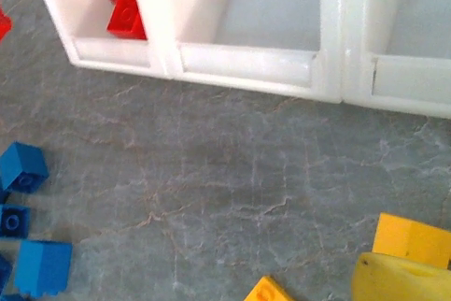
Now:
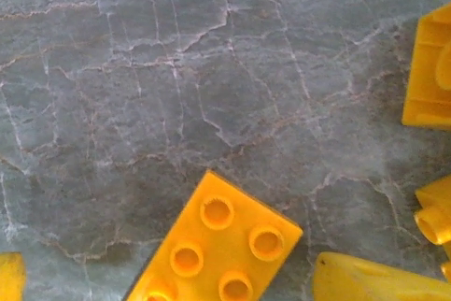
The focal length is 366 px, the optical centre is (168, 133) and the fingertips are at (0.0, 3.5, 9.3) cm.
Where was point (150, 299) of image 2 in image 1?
out of view
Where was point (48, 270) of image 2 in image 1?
out of view
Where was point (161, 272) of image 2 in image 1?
out of view
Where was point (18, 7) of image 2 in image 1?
[194, 181]
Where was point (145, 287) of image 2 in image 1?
out of view
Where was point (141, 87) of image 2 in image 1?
[242, 228]
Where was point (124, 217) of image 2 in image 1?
[226, 291]
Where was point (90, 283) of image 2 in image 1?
out of view
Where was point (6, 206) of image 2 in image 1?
[175, 272]
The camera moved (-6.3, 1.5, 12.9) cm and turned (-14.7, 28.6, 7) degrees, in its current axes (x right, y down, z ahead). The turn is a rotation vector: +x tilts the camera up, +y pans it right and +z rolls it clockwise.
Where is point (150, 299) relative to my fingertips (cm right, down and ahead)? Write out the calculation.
In image 1: out of view, so can't triangulate
Estimated depth ≈ 10.6 cm
Right of the camera = (x - centre x) · depth / focal length = (150 - 168) · 10.6 / 366 = -0.5 cm
Down from the camera = (y - centre y) · depth / focal length = (299 - 133) · 10.6 / 366 = 4.8 cm
From the fingertips = (right, down, depth) - fingertips = (-0.5, 4.8, 10.6) - (0.0, 3.5, 9.3) = (-0.5, 1.3, 1.3) cm
Would the fingertips close on that exact spot? maybe
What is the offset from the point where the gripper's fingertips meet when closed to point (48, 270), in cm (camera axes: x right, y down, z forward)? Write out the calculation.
In image 1: out of view, so can't triangulate
Estimated depth ≈ 12.1 cm
Right of the camera = (x - centre x) · depth / focal length = (48 - 168) · 12.1 / 366 = -4.0 cm
Down from the camera = (y - centre y) · depth / focal length = (270 - 133) · 12.1 / 366 = 4.5 cm
From the fingertips = (right, down, depth) - fingertips = (-4.0, 4.5, 12.1) - (0.0, 3.5, 9.3) = (-4.0, 1.0, 2.8) cm
Would the fingertips close on that exact spot? no
